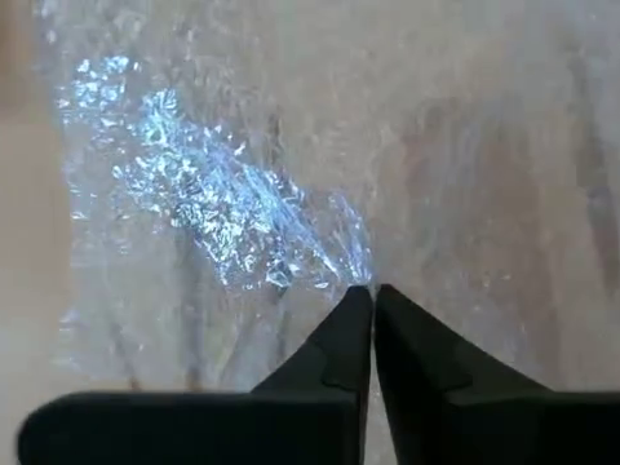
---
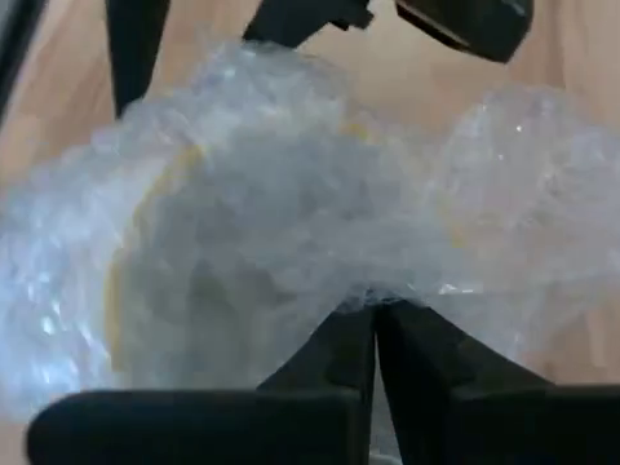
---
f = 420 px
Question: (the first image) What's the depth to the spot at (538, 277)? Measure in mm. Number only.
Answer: 139

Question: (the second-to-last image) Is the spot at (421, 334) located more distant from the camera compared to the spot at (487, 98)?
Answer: no

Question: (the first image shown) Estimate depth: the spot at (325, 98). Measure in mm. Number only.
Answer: 154

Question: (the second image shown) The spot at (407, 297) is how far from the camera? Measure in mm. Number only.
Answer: 92

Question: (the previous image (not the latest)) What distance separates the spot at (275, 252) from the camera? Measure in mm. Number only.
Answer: 151

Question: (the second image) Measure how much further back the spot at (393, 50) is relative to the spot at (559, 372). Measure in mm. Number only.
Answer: 59

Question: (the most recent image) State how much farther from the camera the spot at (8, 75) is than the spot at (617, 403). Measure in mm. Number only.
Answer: 210

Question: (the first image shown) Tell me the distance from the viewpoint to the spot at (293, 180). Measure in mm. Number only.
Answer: 153

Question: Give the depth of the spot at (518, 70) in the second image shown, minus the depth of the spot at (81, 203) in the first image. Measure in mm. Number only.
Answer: 85

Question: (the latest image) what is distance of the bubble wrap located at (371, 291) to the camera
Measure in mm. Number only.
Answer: 93

